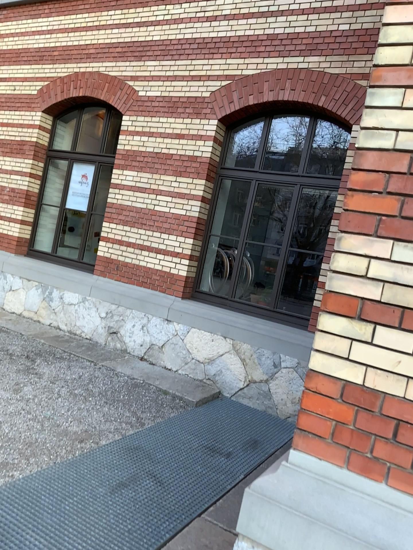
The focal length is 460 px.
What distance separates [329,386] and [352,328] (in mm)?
213

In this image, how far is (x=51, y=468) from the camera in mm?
3080

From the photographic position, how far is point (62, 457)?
128 inches

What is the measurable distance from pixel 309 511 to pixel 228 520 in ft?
5.15

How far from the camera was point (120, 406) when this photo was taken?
4.39 m

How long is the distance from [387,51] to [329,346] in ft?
3.35

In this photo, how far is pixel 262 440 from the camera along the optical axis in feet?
13.9

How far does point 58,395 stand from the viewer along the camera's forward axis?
4.33 meters

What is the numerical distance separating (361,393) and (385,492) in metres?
0.31

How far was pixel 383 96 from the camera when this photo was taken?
4.99 ft

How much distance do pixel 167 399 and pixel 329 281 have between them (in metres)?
3.59

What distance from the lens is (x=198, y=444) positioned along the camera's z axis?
3920mm

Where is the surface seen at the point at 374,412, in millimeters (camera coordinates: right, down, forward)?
(541, 461, 1467)

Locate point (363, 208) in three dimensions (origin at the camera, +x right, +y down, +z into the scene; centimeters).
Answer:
(53, -20, 153)

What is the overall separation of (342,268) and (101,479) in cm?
237

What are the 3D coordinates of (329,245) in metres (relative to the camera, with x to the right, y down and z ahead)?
(0.43, -0.08, 1.60)

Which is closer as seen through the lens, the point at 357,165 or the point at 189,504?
the point at 357,165

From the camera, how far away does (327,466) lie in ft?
5.01

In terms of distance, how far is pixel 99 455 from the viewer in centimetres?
338
